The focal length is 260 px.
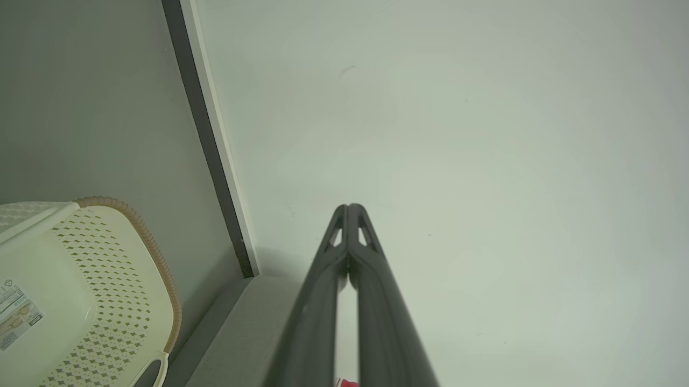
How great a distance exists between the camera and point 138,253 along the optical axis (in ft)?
1.248

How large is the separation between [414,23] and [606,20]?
28.4 centimetres

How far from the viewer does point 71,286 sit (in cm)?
38.5

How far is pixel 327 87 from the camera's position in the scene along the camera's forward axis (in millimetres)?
518

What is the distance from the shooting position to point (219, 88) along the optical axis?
550 mm

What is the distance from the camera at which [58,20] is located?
1.117 feet

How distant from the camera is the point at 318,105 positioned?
1.758 ft

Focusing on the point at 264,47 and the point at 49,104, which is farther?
the point at 264,47

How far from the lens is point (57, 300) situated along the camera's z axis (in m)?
0.368

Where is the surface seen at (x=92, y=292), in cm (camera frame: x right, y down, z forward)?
(-40.1, 16.9, 40.2)

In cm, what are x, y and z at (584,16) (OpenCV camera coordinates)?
(36.3, -25.8, 38.1)

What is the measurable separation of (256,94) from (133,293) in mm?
413

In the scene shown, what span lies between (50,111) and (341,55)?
0.444 m

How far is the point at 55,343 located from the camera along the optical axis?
35.2 cm

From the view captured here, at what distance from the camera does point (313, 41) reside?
0.476 m

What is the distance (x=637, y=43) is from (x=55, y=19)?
865 millimetres

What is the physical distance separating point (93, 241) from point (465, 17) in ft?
2.167

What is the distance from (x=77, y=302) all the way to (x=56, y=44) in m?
0.384

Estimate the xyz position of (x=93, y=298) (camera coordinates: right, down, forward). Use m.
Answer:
(-0.403, 0.181, 0.405)
